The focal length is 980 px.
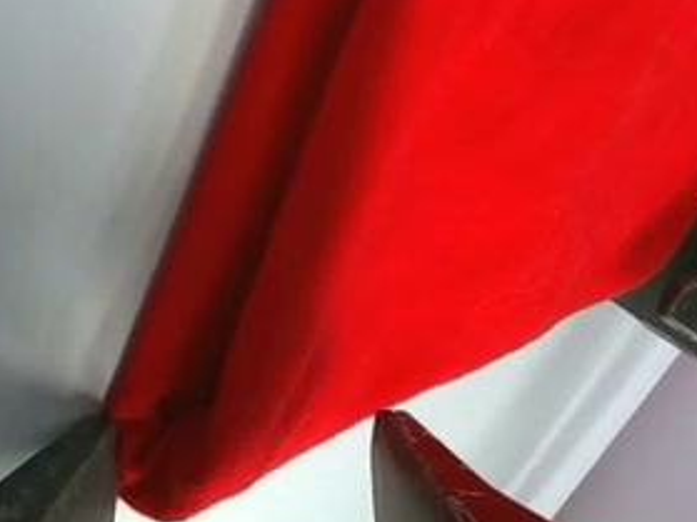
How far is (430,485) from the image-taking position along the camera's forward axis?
110mm

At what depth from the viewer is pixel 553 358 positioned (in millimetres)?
385

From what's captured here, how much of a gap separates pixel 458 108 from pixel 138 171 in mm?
58

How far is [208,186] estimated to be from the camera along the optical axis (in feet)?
0.411

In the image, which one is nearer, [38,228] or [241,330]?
[38,228]

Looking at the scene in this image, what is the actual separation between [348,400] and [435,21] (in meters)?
0.080

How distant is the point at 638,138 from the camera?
22.9cm

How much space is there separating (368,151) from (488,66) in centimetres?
3.4

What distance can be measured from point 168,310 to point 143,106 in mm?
34

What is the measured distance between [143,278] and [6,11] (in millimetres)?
49

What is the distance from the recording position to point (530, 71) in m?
0.166

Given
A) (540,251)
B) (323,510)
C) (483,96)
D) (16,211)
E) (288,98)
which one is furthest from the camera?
(323,510)

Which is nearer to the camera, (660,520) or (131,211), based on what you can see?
(131,211)

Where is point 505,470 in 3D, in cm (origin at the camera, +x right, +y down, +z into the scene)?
(7.3, 9.7, 46.1)

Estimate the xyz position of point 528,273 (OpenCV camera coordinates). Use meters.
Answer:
(0.039, 0.002, 0.219)

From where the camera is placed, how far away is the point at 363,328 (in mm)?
169

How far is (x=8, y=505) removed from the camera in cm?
9.9

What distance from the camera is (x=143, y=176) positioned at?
116 millimetres

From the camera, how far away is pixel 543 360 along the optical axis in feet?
1.232

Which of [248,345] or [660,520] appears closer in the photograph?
[248,345]

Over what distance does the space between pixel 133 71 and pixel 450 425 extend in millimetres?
235

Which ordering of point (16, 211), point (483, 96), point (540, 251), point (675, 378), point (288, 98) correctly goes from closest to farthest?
point (16, 211), point (288, 98), point (483, 96), point (540, 251), point (675, 378)

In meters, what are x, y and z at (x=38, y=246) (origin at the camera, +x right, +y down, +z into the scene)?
(-0.035, -0.002, 0.108)
